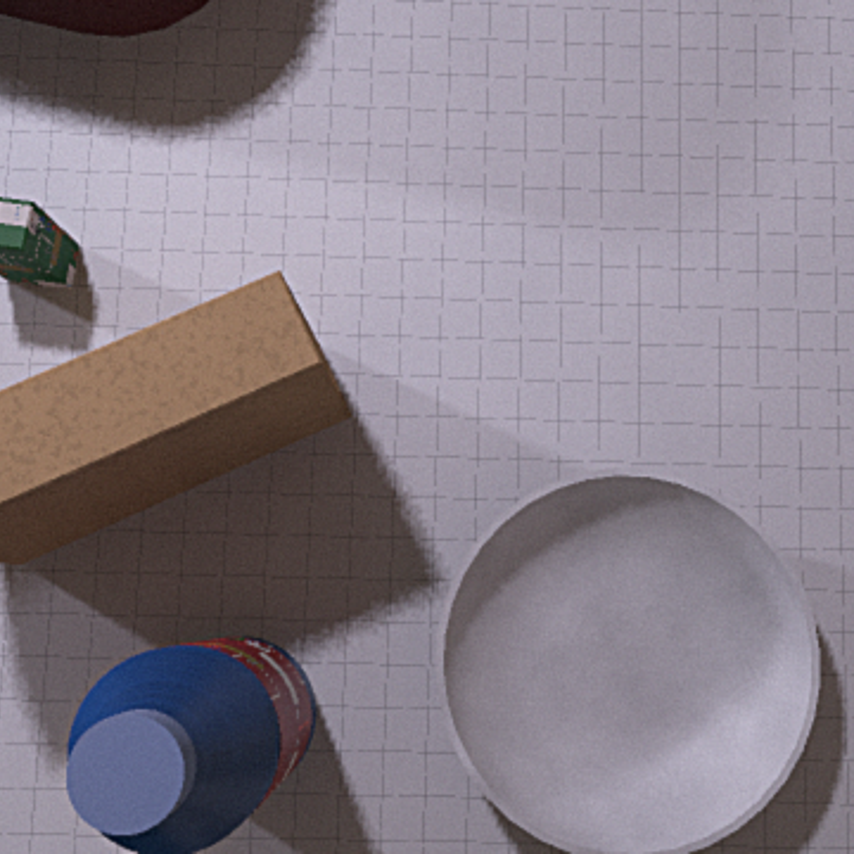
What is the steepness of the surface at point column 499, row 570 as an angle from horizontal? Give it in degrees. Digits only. 46
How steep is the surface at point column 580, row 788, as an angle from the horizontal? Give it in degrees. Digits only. 37
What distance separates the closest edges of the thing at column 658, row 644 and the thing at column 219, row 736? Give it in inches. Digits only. 1.9
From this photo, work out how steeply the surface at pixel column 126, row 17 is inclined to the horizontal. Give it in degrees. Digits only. 90
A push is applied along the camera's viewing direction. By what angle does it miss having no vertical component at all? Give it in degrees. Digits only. 81
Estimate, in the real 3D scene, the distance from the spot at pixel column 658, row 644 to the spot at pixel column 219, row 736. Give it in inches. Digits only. 7.5
